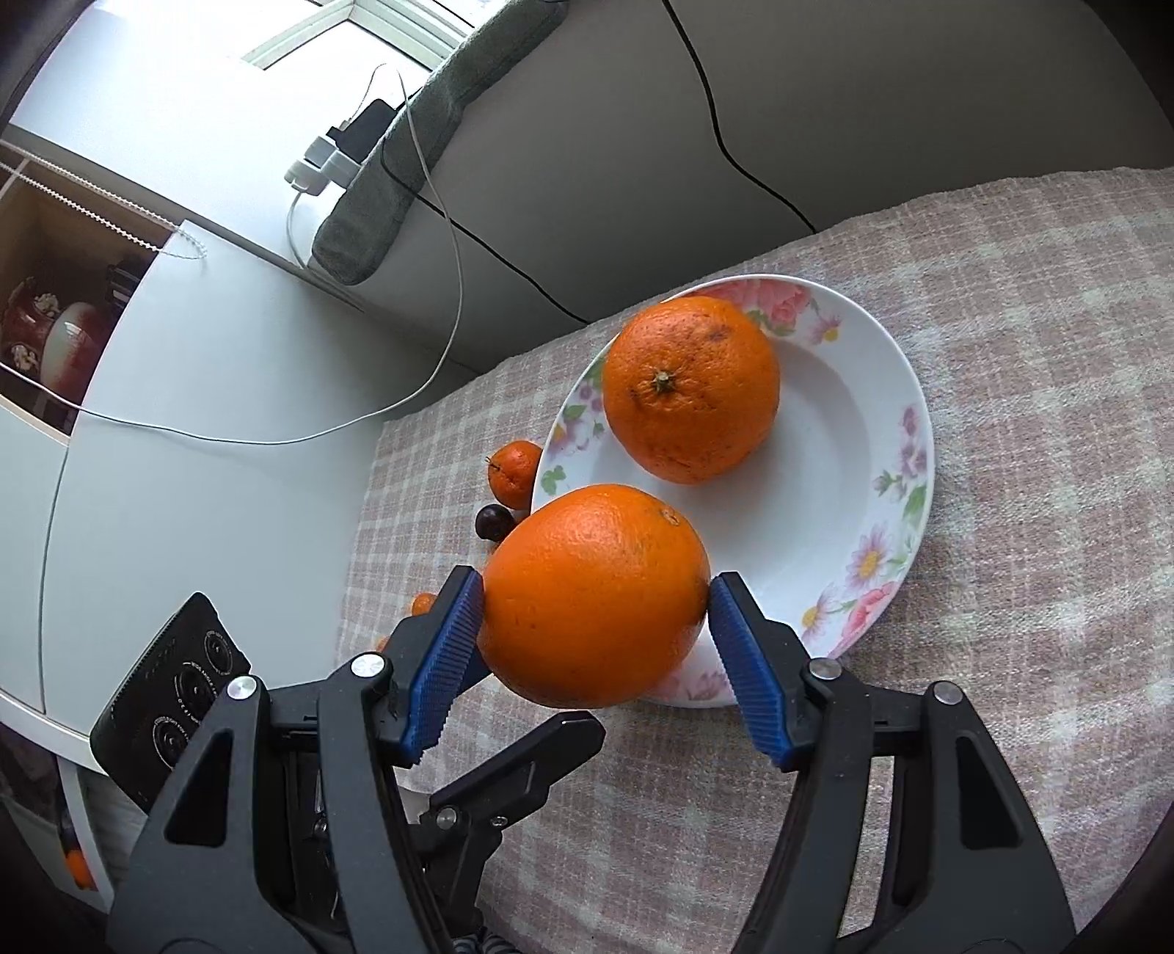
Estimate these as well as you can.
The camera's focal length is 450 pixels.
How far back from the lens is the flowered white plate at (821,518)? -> 0.152 m
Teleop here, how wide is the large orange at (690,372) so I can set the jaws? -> 0.069 m
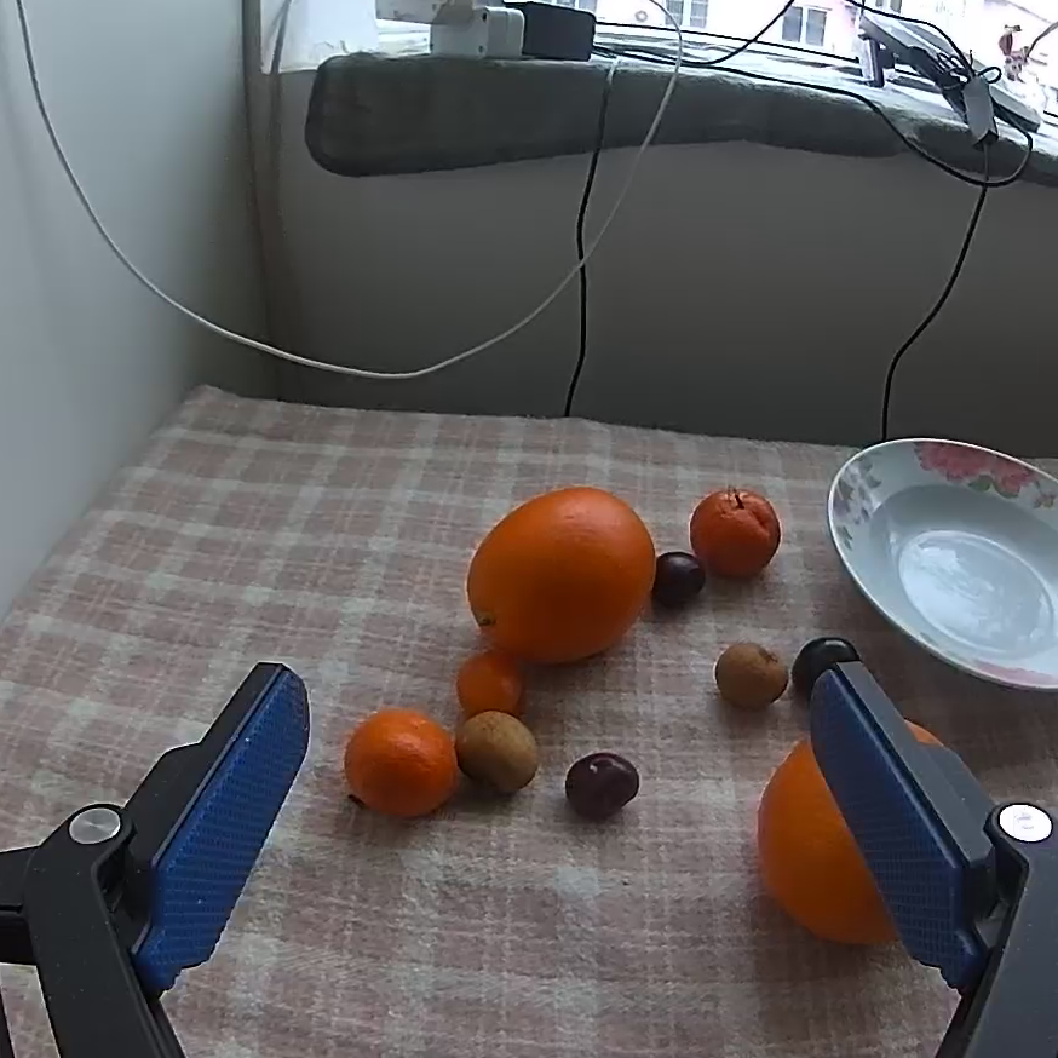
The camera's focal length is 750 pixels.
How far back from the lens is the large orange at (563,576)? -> 0.265 m
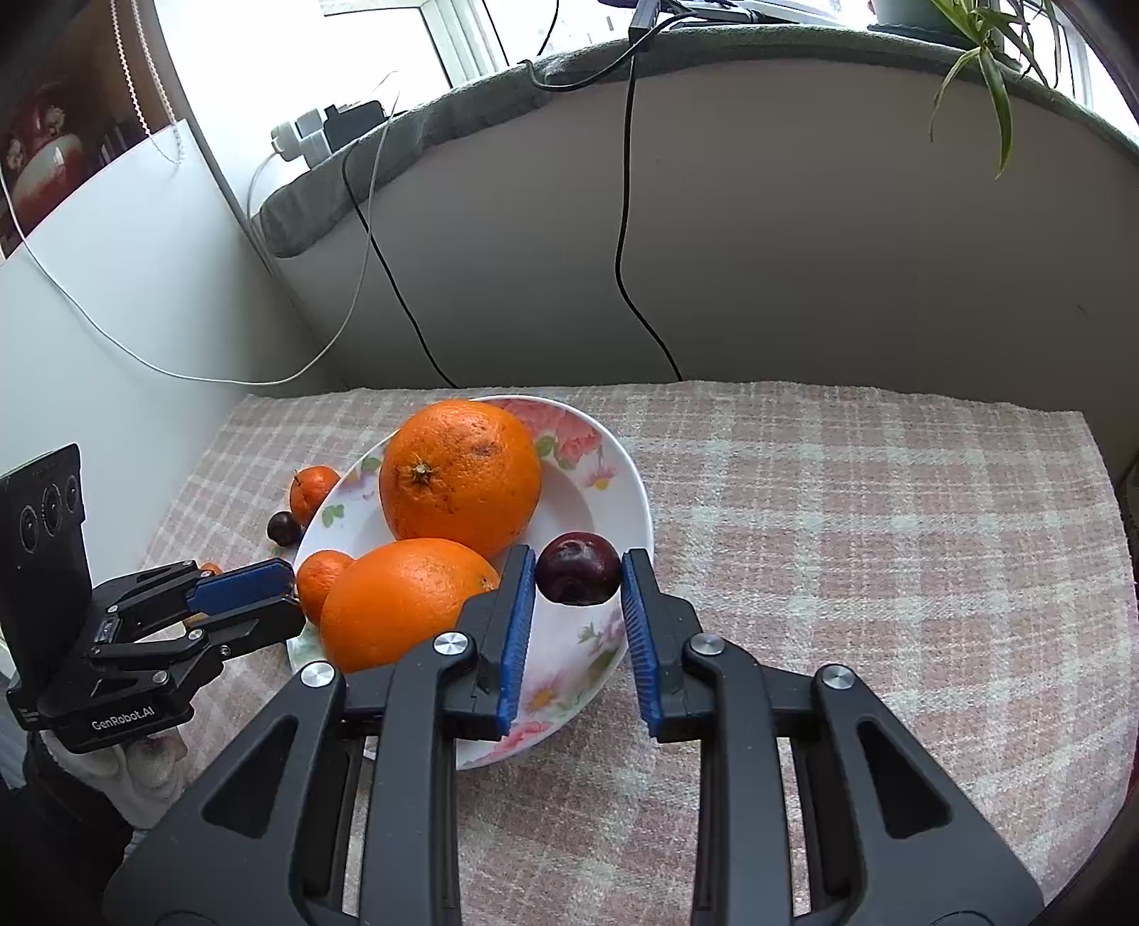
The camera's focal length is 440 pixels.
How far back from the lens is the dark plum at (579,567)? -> 0.112 m
